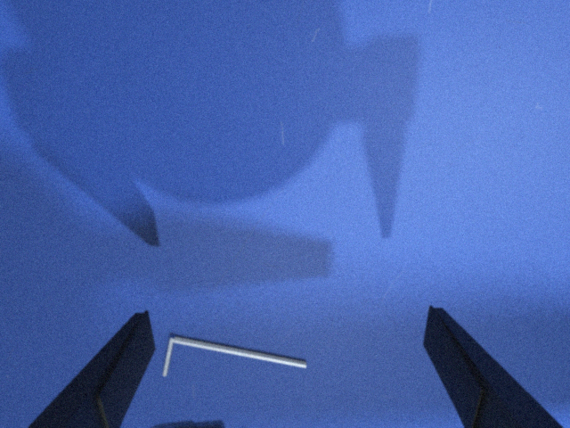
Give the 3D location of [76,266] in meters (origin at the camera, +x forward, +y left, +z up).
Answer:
(0.150, 0.089, -0.022)

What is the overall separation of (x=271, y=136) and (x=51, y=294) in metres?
0.12

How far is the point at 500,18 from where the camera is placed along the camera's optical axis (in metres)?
0.12

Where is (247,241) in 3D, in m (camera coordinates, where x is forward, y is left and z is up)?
(0.148, 0.016, -0.011)

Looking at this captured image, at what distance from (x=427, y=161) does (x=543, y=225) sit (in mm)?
61

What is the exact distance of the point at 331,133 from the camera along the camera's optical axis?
131 mm

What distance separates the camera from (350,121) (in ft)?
0.42

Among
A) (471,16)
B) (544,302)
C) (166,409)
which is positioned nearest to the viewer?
(471,16)

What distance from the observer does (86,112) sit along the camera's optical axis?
0.413 ft

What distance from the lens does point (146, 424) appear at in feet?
0.62

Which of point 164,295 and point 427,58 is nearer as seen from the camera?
point 427,58

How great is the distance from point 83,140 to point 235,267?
76mm

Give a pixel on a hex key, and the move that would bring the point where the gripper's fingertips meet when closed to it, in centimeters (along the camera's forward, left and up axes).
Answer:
(223,349), offset (5.1, 3.0, -2.7)

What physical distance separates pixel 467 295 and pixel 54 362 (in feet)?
0.65

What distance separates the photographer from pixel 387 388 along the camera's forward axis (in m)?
0.18

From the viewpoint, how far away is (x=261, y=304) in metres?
0.16

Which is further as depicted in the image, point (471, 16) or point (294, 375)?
point (294, 375)

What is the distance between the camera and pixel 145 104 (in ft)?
0.41
